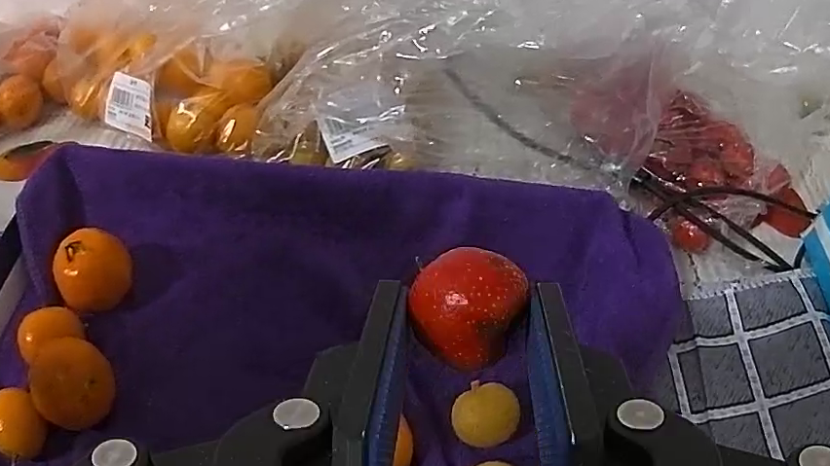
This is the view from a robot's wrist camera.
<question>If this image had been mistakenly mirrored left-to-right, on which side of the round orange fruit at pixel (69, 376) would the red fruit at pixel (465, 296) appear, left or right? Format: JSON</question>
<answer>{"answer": "left"}</answer>
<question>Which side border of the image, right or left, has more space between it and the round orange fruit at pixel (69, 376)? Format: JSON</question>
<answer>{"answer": "right"}</answer>
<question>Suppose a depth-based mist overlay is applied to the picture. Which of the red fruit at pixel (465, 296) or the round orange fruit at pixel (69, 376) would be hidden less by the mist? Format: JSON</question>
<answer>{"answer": "the red fruit"}</answer>
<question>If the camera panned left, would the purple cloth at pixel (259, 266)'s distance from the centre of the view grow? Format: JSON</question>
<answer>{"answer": "no"}</answer>
